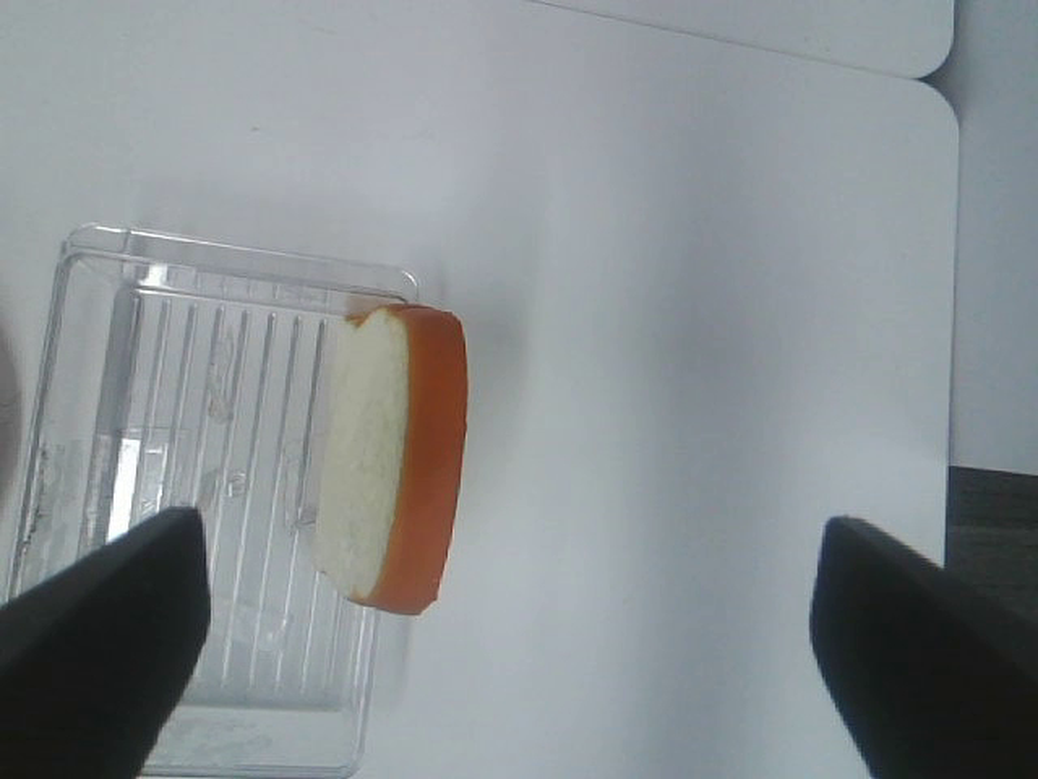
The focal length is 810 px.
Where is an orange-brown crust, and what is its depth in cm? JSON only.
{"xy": [438, 369], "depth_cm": 24.2}
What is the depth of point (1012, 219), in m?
0.42
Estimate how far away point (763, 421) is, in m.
0.40
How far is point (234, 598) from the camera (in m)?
0.35
